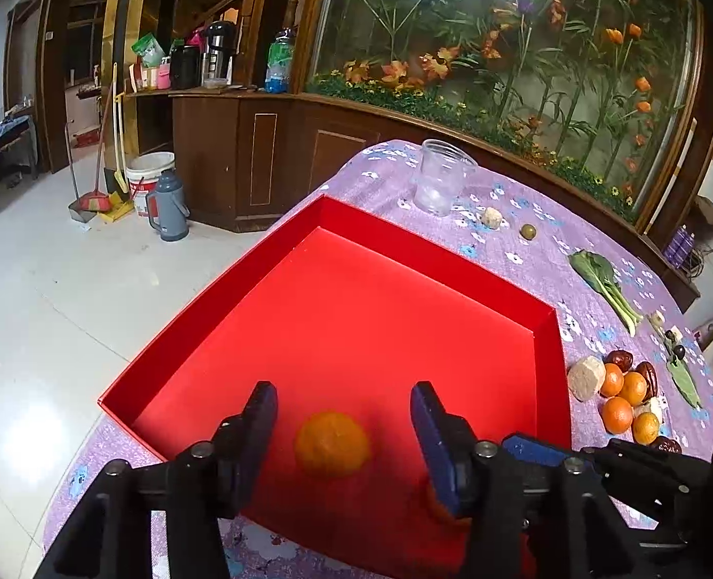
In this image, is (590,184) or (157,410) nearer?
(157,410)

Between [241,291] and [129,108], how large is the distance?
75.65 inches

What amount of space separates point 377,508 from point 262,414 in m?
0.082

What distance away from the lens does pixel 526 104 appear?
1.040 meters

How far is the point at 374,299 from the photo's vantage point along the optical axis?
23.4 centimetres

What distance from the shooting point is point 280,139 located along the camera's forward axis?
1.323 meters

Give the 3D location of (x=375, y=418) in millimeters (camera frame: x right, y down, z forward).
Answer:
(11, 71, 163)

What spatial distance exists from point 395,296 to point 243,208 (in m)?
1.439

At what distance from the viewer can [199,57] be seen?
106.5 cm

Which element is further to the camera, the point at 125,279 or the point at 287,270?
the point at 125,279

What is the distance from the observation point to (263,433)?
3.71 inches

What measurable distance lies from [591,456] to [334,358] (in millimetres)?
158

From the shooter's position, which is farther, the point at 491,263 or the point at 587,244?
the point at 587,244

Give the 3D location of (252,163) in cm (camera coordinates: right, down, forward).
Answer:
(-48.8, -60.9, 134.2)

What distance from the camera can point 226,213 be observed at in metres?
1.477

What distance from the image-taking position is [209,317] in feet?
0.543

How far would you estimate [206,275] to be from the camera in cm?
128.7

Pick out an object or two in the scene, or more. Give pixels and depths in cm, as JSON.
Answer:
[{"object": "shallow red cardboard tray", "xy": [224, 289], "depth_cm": 17.1}]
